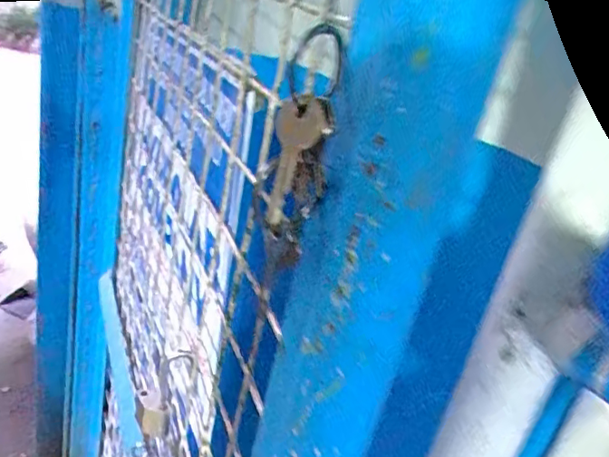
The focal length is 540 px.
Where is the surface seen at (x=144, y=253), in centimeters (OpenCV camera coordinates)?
(-21.9, 3.4, 73.7)

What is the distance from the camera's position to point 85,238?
3.471 ft

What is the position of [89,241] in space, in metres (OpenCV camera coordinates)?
(-0.419, 0.026, 1.051)

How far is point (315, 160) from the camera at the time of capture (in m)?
0.213

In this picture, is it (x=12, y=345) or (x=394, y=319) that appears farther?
(x=12, y=345)

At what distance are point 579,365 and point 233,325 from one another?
0.680 feet

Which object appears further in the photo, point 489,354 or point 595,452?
point 595,452

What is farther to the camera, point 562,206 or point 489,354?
point 489,354

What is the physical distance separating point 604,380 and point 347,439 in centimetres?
13.3

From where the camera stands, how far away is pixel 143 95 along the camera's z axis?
0.715 m

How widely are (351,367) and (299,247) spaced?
5.6 centimetres

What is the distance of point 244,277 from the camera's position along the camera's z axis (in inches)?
13.60

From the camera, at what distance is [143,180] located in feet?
2.400

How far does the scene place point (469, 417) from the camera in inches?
12.95

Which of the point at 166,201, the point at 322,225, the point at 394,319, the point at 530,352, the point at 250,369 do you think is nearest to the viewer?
the point at 394,319

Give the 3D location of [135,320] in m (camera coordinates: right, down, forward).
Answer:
(-0.240, 0.131, 0.766)

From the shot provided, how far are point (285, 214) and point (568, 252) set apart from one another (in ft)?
0.474

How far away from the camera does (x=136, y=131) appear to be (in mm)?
721

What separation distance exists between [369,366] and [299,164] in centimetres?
8.4

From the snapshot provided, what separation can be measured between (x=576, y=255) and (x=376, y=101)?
12.7 cm

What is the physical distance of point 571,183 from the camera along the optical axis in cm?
26.1

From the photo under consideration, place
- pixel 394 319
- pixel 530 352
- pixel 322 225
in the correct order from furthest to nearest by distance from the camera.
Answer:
pixel 530 352 > pixel 322 225 > pixel 394 319

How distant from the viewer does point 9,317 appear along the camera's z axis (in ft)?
7.460
